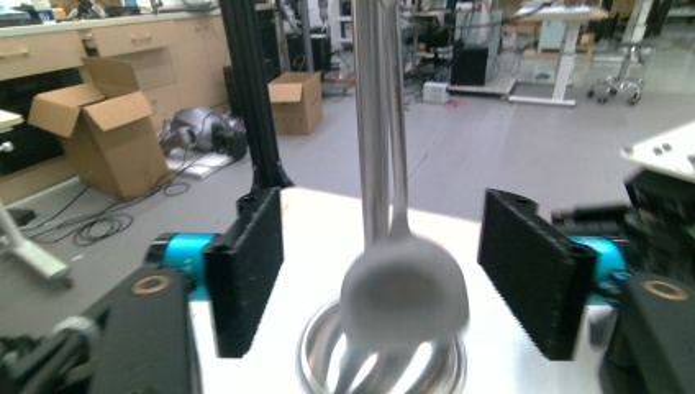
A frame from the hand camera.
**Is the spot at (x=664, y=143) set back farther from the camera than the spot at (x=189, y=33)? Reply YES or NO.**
NO.

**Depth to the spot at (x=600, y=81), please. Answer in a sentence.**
Judging by eye, the spot at (x=600, y=81) is 3.09 m from the camera.

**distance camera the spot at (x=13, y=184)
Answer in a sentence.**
From the viewpoint of this photo, the spot at (x=13, y=184) is 1.93 m away.

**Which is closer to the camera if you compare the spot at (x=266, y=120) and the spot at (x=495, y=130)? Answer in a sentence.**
For the spot at (x=266, y=120) versus the spot at (x=495, y=130), closer to the camera is the spot at (x=266, y=120).

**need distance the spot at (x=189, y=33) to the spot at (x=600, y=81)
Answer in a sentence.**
The spot at (x=189, y=33) and the spot at (x=600, y=81) sit about 3.44 m from each other.

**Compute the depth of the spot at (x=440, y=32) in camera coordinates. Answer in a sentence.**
The image puts the spot at (x=440, y=32) at a depth of 3.56 m.

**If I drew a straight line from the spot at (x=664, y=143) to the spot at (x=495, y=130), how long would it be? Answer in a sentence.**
The spot at (x=495, y=130) lies at a distance from the spot at (x=664, y=143) of about 2.42 m.

